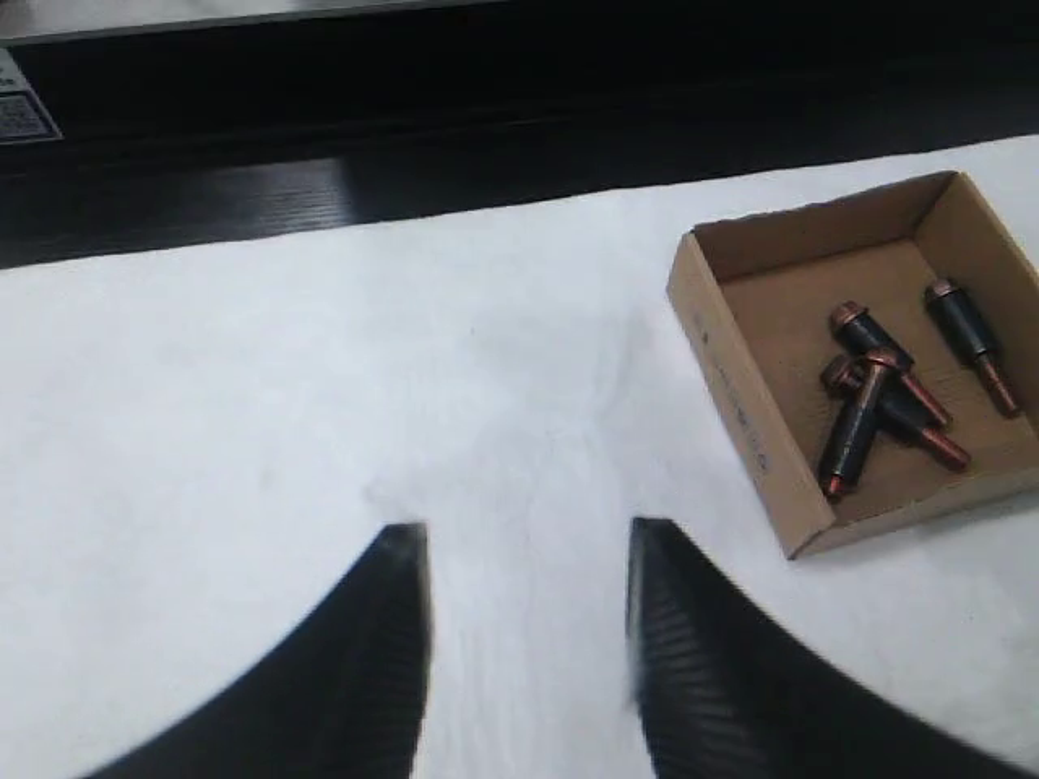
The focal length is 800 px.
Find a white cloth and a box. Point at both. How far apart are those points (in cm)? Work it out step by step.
White cloth: pixel (221, 413), depth: about 40.2 cm
Box: pixel (755, 284), depth: about 43.5 cm
Difference in the image plane: about 28.4 cm
Depth difference = 43.5 - 40.2 = 3.3 cm
Distance = sqrt(difference in the image plane^2 + depth difference^2) = sqrt(28.4^2 + 3.3^2) = 28.6 cm
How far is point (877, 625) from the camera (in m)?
0.36
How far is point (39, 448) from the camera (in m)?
0.39
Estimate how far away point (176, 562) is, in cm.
36.3
